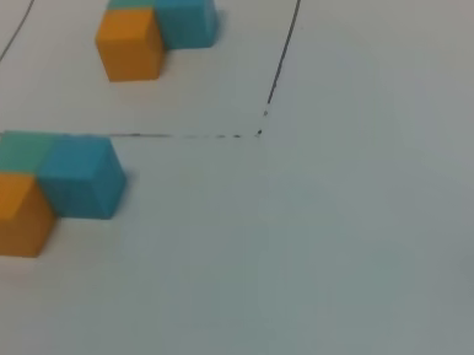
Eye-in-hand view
The direct distance between the orange block at <5, 214> and the blue block at <81, 179> works out to 0.048 m.
For the blue block at <81, 179>, the width is 0.057 m.
Along the camera's viewing axis, the orange block at <5, 214> is 0.436 m out.
